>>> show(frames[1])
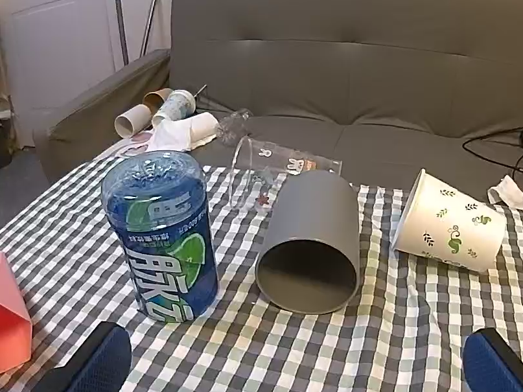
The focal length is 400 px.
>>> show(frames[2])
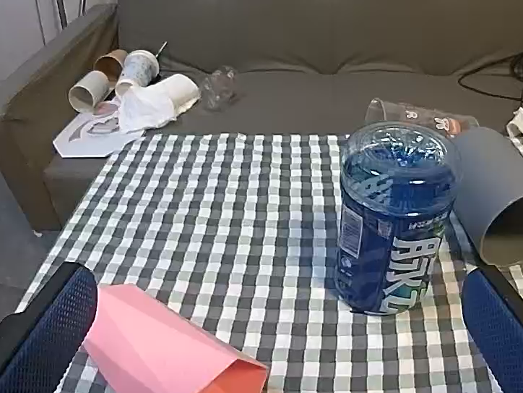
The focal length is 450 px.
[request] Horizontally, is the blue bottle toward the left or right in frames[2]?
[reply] Right
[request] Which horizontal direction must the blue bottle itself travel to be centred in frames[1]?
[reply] Right
